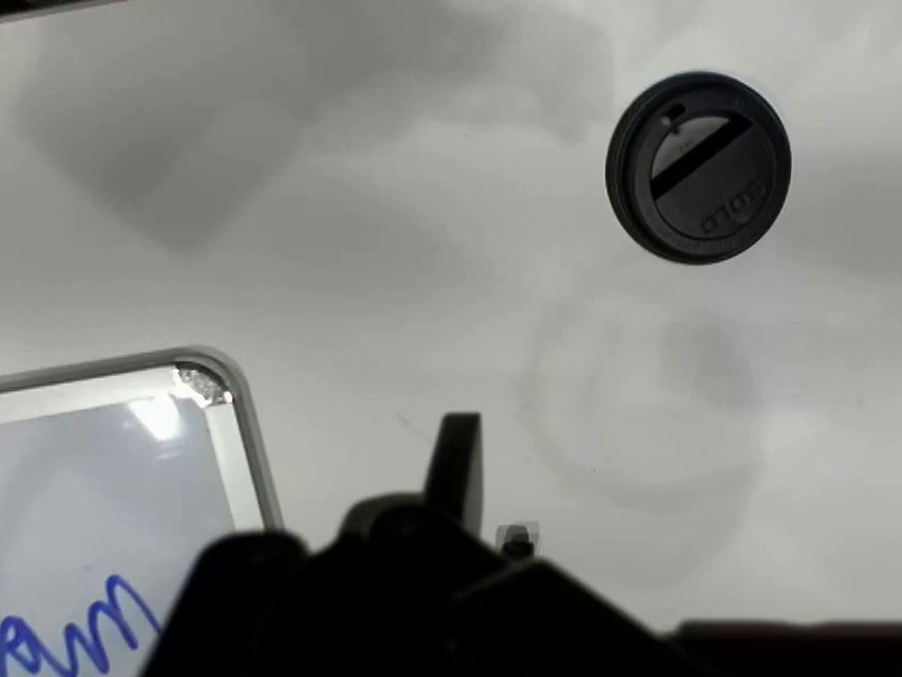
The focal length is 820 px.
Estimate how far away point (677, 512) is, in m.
0.397
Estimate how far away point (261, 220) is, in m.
0.329
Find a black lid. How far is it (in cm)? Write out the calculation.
Location: (697, 165)
Endpoints: (698, 73), (698, 262)
Size in the image = 262 - 73 = 189 px
True size ~ 7.6 cm
Depth = focal length * true size / size in the image = 820 * 7.6 / 189 = 33.0 cm
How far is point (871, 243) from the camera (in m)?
0.373
